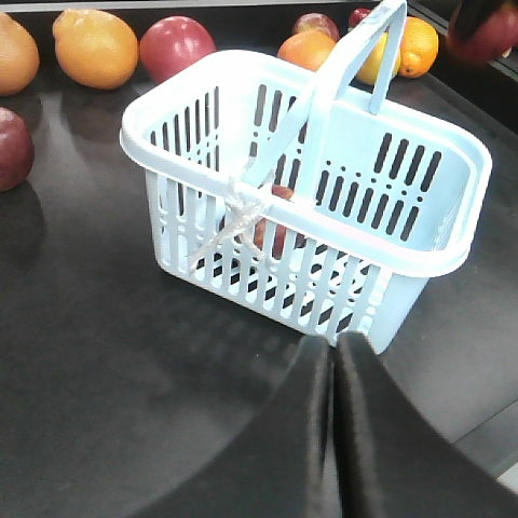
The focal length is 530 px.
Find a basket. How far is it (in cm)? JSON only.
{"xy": [140, 120], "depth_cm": 40.4}
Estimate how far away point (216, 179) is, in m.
0.360
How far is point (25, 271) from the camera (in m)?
0.457
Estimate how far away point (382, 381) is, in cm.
9.2
